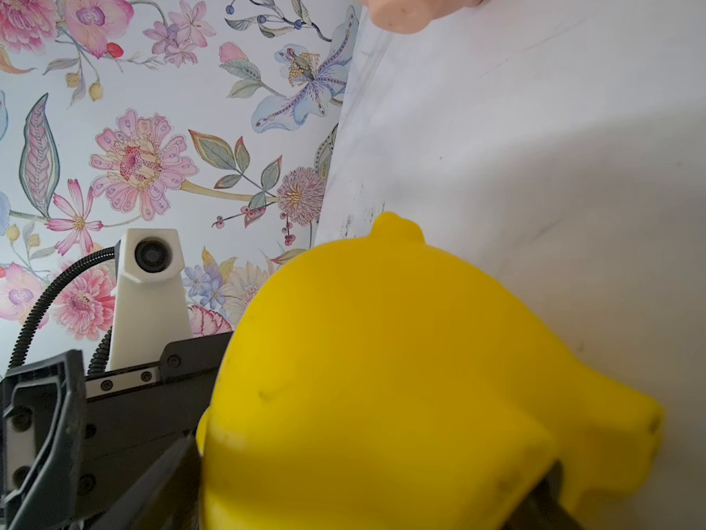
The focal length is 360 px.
farther from camera (the spot at pixel x=543, y=505 vs the spot at pixel x=206, y=217): the spot at pixel x=206, y=217
the spot at pixel x=95, y=58 z-depth: 502 millimetres
closer to viewer the spot at pixel x=701, y=279 vs the spot at pixel x=279, y=4: the spot at pixel x=701, y=279
camera depth of the spot at pixel x=53, y=405: 122 millimetres
the spot at pixel x=613, y=53 z-depth: 112 millimetres
distance between the spot at pixel x=543, y=505 and the spot at pixel x=279, y=4: 669 millimetres
